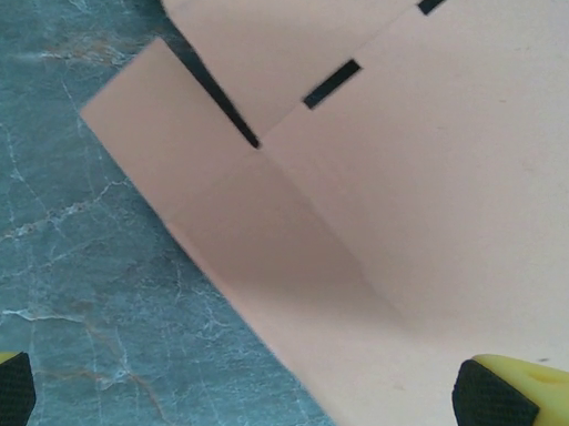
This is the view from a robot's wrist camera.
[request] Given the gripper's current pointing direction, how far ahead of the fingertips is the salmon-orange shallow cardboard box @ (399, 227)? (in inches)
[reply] about 2.3 in
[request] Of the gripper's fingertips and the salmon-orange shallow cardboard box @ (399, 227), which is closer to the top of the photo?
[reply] the salmon-orange shallow cardboard box @ (399, 227)
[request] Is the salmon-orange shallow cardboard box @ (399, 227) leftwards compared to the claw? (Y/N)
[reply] N
